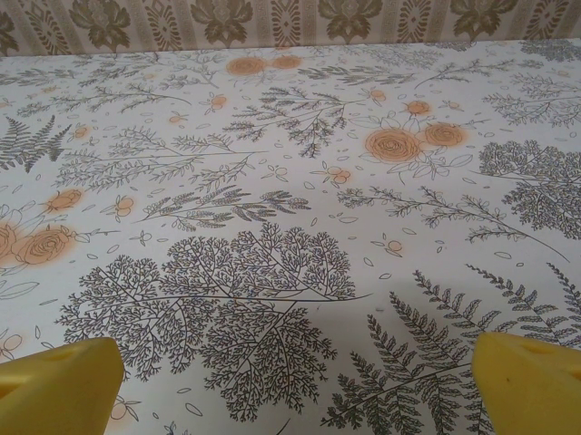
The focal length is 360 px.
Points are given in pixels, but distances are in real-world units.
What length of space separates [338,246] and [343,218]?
21 millimetres

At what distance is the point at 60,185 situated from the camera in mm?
252

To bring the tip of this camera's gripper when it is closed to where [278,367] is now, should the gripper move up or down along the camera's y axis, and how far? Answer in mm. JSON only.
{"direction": "down", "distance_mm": 34}

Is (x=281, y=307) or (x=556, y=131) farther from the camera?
(x=556, y=131)

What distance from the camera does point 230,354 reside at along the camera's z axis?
0.550 feet

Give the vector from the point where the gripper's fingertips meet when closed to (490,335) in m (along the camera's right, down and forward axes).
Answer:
(0.048, -0.006, -0.006)

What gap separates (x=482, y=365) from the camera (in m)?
0.090

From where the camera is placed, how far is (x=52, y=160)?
271 millimetres

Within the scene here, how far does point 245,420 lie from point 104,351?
0.086 meters

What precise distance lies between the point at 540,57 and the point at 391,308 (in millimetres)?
319

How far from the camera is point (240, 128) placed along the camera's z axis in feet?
0.941

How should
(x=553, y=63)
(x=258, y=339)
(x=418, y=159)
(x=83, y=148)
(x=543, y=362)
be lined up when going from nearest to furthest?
(x=543, y=362)
(x=258, y=339)
(x=418, y=159)
(x=83, y=148)
(x=553, y=63)

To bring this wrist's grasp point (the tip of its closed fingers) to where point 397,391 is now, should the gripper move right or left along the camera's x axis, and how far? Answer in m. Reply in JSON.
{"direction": "right", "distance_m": 0.044}

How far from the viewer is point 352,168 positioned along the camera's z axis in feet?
0.817

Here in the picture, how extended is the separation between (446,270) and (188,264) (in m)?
0.143

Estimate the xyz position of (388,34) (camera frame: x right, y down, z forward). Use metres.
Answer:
(0.110, -0.209, 0.403)

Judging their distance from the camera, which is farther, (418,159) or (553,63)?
(553,63)

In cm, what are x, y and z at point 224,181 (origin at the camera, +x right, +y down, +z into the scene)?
(-4.7, -2.5, 24.6)

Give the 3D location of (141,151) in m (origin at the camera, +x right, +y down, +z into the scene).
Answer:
(-0.118, -0.051, 0.273)

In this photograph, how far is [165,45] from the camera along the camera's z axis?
42.3 centimetres

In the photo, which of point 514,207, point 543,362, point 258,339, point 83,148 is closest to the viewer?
point 543,362

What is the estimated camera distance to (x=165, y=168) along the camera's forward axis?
25.9 cm

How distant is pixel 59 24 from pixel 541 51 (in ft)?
1.730

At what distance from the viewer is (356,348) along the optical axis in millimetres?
167

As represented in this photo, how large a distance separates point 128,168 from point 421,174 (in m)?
0.211

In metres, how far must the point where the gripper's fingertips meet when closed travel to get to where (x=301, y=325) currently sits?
0.084

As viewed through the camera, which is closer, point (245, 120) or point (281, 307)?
point (281, 307)
